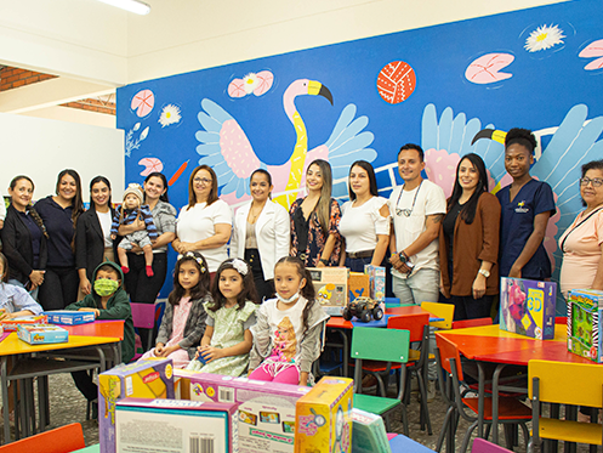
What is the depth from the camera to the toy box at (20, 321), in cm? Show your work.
Edges: (2, 326), (46, 318)
Real size parallel to the image plane ≈ 28.4 cm
Size in pixels = √((46 − 2)² + (326 − 318)²) = 45 px
Focal length ≈ 550 px
Distance from the camera = focal length × real size ÷ size in pixels = 550 × 28.4 ÷ 45 = 347.1 cm
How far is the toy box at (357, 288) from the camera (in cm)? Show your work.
Edges: (352, 271), (352, 301)
Real size parallel to the image plane ≈ 20.6 cm
Size in pixels = 301 − 271 = 30 px
Distance from the camera = focal length × real size ÷ size in pixels = 550 × 20.6 ÷ 30 = 377.7 cm
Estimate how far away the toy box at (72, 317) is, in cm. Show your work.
Edges: (43, 314), (95, 318)
Real size parallel to the image plane ≈ 34.6 cm
Size in pixels = √((95 − 43)² + (318 − 314)²) = 52 px
Distance from the camera = focal length × real size ÷ size in pixels = 550 × 34.6 ÷ 52 = 366.0 cm
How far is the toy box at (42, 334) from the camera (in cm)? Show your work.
Edges: (17, 335), (68, 334)
Real size parallel to the image plane ≈ 28.0 cm
Size in pixels = √((68 − 17)² + (335 − 334)²) = 51 px
Distance from the camera = focal length × real size ÷ size in pixels = 550 × 28.0 ÷ 51 = 302.0 cm
